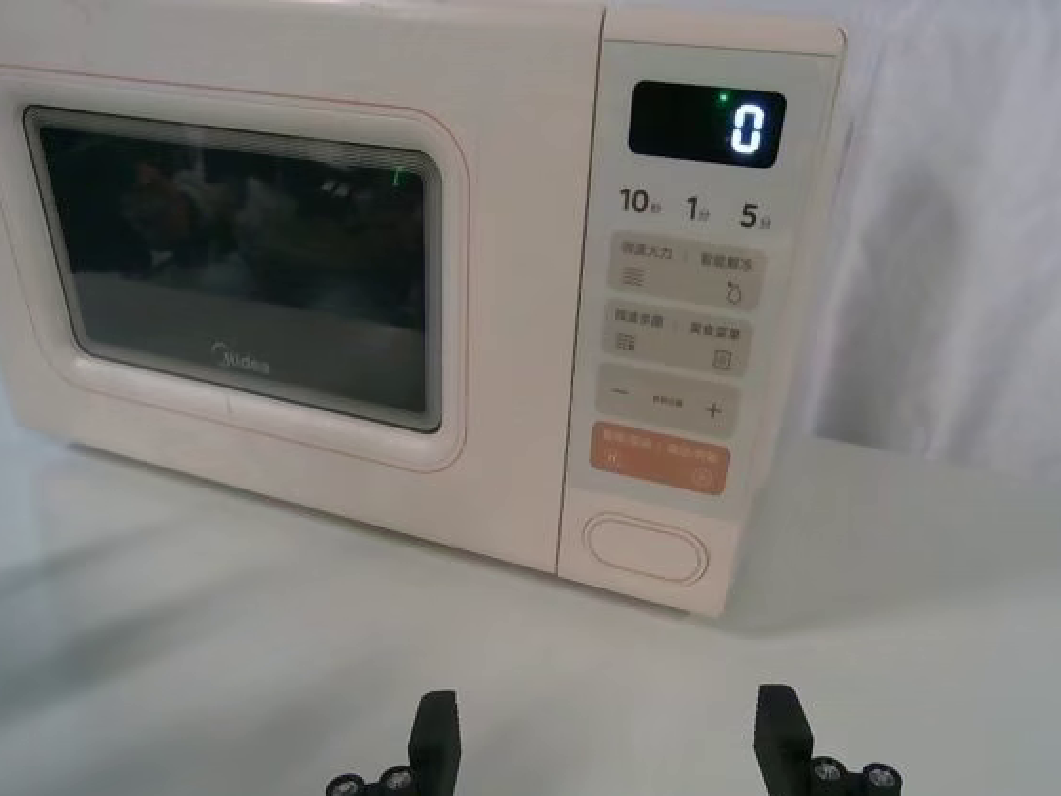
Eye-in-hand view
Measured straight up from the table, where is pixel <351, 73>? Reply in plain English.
It's 22.3 cm up.
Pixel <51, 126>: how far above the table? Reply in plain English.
Its height is 18.7 cm.
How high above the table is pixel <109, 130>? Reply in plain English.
It's 18.9 cm up.
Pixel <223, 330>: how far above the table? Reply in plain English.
Its height is 10.0 cm.
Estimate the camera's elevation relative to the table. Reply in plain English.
The camera is at 24.0 cm.
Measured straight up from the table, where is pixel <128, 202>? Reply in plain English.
Its height is 15.7 cm.
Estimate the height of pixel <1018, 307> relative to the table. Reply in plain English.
It's 9.8 cm up.
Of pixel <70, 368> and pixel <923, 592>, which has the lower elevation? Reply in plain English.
It's pixel <923, 592>.
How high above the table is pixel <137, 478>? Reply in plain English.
It's 0.0 cm up.
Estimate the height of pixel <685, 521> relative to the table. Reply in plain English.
It's 6.2 cm up.
